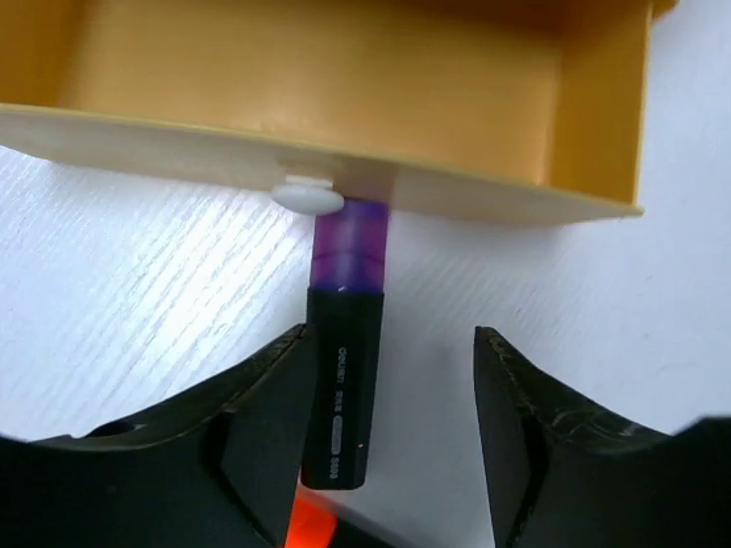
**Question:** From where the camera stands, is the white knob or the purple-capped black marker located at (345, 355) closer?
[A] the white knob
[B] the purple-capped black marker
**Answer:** [A]

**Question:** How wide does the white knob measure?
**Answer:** 1.1 cm

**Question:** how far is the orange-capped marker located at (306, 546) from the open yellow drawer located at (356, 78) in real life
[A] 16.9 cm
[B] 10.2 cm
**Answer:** [A]

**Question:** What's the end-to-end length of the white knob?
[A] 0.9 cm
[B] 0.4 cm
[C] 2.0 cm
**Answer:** [C]

